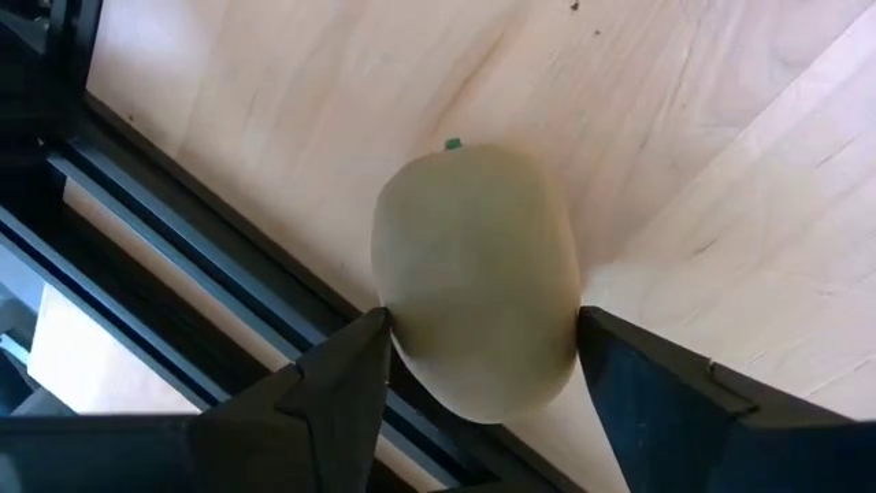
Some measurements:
<question>Does nudging the brown-green kiwi-like fruit @ (479,260) toward the left edge of the picture mean closing in on the black frame rail @ (186,249) sideways?</question>
<answer>yes</answer>
<question>If a box is put right beside the black frame rail @ (186,249) on its left-hand side in the picture, is it horizontally closer to the brown-green kiwi-like fruit @ (479,260) than the black frame rail @ (186,249) is?</question>
<answer>no</answer>
